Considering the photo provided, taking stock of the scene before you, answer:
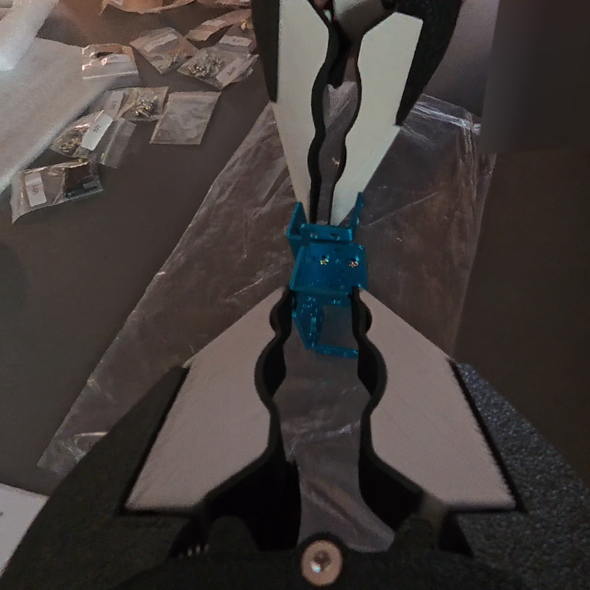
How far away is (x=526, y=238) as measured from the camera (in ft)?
0.696

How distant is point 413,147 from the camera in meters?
0.260

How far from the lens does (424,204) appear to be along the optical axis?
0.767 ft

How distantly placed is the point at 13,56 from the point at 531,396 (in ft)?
1.516

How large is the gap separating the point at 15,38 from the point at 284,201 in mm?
288

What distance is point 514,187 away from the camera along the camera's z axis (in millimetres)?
232

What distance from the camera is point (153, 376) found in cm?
19.7

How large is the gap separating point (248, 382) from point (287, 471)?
98 millimetres

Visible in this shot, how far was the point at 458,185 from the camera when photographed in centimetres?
23.8

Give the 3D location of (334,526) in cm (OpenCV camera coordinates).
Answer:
(1.8, 10.2, 15.1)

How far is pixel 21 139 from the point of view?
30.2cm

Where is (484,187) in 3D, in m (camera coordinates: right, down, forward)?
(0.125, -0.069, 0.235)

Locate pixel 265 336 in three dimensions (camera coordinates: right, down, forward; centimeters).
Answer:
(-0.8, 1.2, 10.5)

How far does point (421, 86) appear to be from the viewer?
0.171m

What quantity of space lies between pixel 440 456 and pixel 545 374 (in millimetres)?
145

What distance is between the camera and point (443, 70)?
0.979 feet
